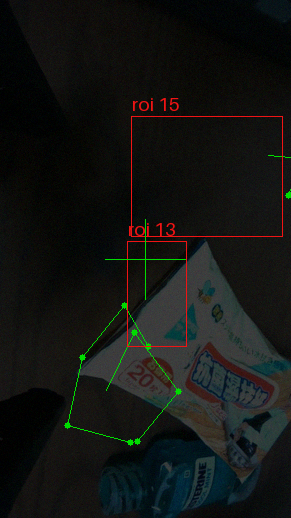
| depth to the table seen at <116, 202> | 0.187 m |
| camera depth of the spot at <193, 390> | 0.206 m |
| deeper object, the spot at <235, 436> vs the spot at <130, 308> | the spot at <235, 436> |
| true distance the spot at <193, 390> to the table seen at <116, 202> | 0.156 m |
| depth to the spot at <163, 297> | 0.186 m |
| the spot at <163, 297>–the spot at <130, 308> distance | 0.037 m |
